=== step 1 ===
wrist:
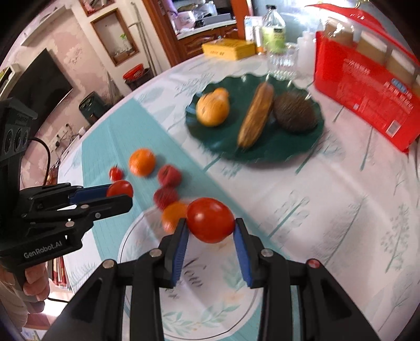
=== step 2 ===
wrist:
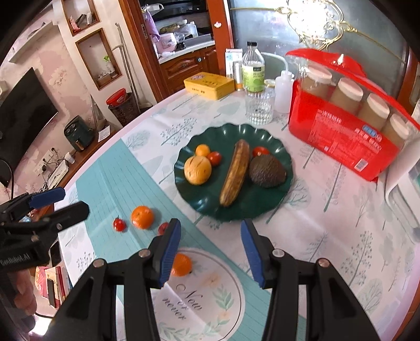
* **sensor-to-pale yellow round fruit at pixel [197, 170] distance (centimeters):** 28.9
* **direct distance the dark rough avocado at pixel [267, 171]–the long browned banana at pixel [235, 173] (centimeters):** 5.5
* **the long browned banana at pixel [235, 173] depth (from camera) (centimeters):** 27.2
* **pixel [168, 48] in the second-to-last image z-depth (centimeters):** 87.8
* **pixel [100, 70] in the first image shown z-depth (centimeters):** 100.2
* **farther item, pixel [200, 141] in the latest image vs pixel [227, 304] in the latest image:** pixel [200, 141] in the latest image
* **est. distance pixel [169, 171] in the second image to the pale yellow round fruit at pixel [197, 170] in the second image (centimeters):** 10.0
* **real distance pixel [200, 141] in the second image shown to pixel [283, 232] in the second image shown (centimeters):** 26.5
